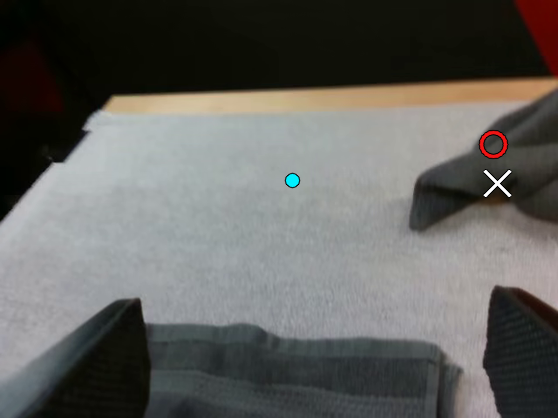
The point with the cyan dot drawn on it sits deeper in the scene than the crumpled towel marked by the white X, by 15 centimeters.
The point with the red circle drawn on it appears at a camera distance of 45 centimeters.
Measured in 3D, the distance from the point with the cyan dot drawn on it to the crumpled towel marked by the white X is 22 centimeters.
